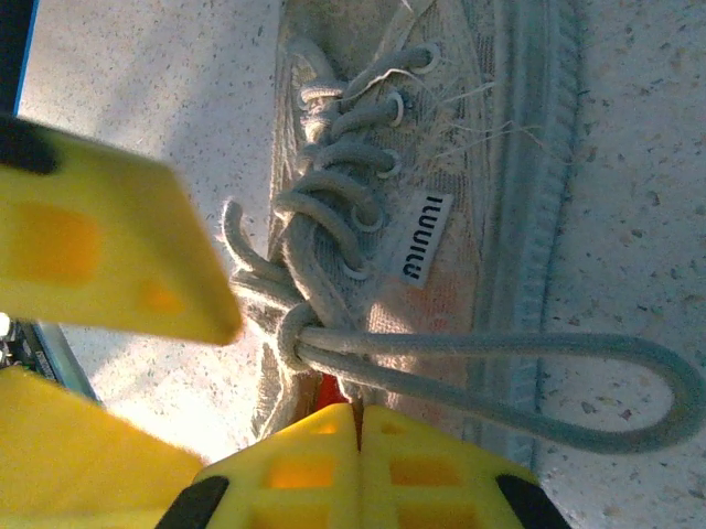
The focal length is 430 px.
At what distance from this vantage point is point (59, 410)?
9.1 centimetres

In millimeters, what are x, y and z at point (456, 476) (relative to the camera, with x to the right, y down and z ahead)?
(16, 32, 66)

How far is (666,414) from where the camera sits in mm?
119

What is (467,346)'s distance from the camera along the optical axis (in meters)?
0.083

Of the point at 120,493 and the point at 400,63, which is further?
the point at 400,63

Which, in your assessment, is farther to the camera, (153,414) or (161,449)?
(153,414)

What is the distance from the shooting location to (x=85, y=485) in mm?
73

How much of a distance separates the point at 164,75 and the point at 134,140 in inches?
2.21

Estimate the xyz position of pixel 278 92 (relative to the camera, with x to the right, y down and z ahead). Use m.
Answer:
(-0.027, -0.063, 0.152)

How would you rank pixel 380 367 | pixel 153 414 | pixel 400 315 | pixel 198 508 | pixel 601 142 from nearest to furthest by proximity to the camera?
pixel 198 508 < pixel 380 367 < pixel 400 315 < pixel 601 142 < pixel 153 414

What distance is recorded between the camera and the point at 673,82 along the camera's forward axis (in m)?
0.121

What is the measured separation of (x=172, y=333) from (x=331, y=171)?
0.058 metres

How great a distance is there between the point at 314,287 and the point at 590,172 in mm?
97

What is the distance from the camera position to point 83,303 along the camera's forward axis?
0.205 feet

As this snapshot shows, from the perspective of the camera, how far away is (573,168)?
137 mm

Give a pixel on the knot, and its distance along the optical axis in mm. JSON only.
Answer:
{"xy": [293, 334], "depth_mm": 91}

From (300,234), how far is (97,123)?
348 millimetres

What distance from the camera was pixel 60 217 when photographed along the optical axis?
0.059 meters
